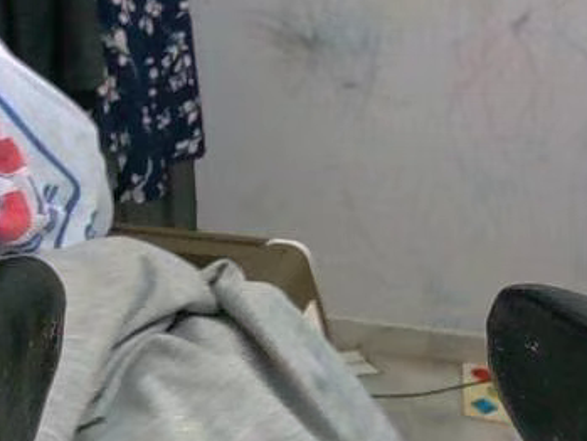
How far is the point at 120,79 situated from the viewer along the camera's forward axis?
95.0 cm

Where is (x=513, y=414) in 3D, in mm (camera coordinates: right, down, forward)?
(31, 28, 100)

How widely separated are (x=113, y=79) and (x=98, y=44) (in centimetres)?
5.3

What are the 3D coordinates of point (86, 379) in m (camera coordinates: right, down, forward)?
(-0.072, 0.055, 0.232)

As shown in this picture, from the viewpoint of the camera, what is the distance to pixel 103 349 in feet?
0.802

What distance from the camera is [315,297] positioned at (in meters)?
0.442

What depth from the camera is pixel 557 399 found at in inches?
3.43

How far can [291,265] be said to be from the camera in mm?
424

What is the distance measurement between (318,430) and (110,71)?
76.9 centimetres

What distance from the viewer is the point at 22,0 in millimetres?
852

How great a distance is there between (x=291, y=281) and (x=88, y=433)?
19.3 cm

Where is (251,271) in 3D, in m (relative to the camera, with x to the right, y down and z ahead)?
(-0.026, 0.031, 0.409)

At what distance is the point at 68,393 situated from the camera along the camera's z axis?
223mm

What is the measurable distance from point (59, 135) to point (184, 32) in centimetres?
85.4

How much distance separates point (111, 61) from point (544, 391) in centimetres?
92.9

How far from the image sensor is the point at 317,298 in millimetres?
446

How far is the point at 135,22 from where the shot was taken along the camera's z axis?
99.3 cm

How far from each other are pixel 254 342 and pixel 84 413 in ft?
0.290
